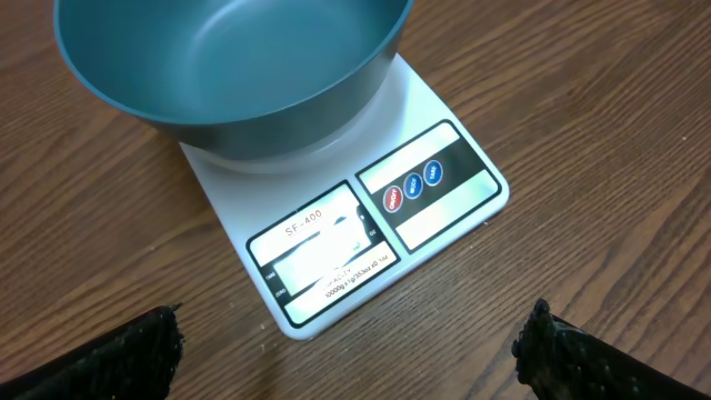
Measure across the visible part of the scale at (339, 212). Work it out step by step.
Physical span ≈ 15.0 cm
Edges: (235, 247), (456, 119)
Span in the image = sqrt((456 - 235)^2 + (247 - 119)^2) = 255 px
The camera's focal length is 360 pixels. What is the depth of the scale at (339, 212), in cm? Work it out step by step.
Distance = focal length * physical span / span in the image = 360 * 15.0 / 255 = 21.2 cm
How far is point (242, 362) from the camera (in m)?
0.197
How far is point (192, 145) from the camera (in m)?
0.163
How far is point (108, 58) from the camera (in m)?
0.175
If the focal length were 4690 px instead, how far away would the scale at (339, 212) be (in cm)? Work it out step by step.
Distance = focal length * physical span / span in the image = 4690 * 15.0 / 255 = 275.9 cm
